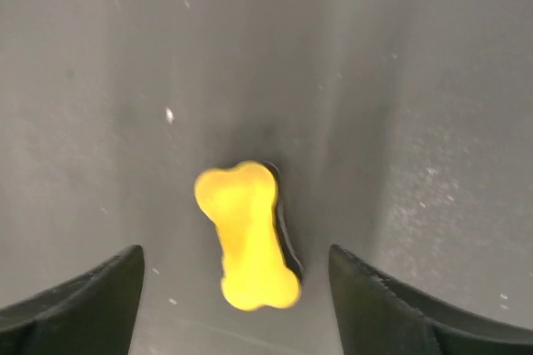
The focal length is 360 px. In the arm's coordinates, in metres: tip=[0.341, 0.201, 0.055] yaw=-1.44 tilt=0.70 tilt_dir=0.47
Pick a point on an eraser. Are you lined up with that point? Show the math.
Eraser: pixel (244, 230)
Where the gripper would land if lowered straight down: (247, 239)
Offset right in the picture ~ -0.001 m
Offset up in the picture ~ 0.004 m
Picture right, in the arm's axes = (cos(yaw), sin(yaw)) = (cos(-1.44), sin(-1.44)) = (0.130, -0.991)
Picture up, in the arm's axes = (-sin(yaw), cos(yaw)) = (0.991, 0.130)
Move = offset right * picture right + offset up * picture up = -0.001 * (0.130, -0.991) + 0.004 * (0.991, 0.130) = (0.004, 0.002) m
New position = tip + move = (0.341, 0.201) + (0.004, 0.002) = (0.345, 0.203) m
Distance to move = sqrt(0.004**2 + 0.002**2) = 0.004 m
Lined up (within 0.02 m)? 0.004 < 0.02, so yes
